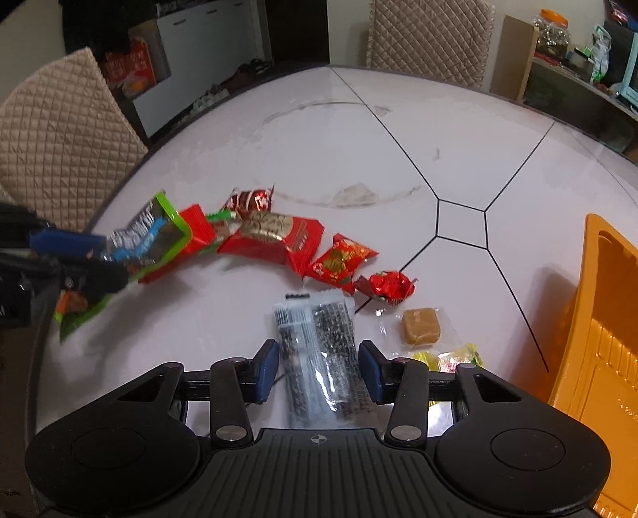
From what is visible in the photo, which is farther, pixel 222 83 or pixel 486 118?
pixel 222 83

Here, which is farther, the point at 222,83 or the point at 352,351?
the point at 222,83

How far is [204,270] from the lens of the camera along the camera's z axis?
20.7cm

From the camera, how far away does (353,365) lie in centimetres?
13.3

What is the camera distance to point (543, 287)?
0.593 feet

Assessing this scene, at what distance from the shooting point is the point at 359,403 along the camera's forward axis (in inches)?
4.95

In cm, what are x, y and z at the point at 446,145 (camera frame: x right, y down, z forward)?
(13.9, -14.2, 28.3)

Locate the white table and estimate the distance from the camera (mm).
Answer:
[359, 151], 278 mm

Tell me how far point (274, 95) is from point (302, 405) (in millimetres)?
417

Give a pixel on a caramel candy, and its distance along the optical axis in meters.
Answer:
[421, 324], 0.158 meters

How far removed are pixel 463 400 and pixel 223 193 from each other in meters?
0.248

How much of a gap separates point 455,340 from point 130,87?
7.258 ft

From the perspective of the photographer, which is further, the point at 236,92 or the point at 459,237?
the point at 236,92

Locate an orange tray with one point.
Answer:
(597, 318)

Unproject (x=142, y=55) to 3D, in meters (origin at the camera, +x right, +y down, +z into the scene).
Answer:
(-1.174, -1.467, 1.313)

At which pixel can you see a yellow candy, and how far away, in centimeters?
[454,356], 15.4 centimeters

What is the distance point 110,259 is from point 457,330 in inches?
8.24

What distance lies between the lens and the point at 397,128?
30.4 cm

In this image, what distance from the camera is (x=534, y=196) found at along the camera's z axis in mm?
237

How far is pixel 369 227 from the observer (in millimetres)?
220

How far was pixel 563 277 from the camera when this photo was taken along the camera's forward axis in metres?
0.184
